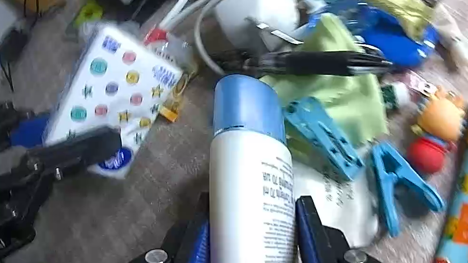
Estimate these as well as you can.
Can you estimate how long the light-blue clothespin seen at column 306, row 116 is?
5.1 centimeters
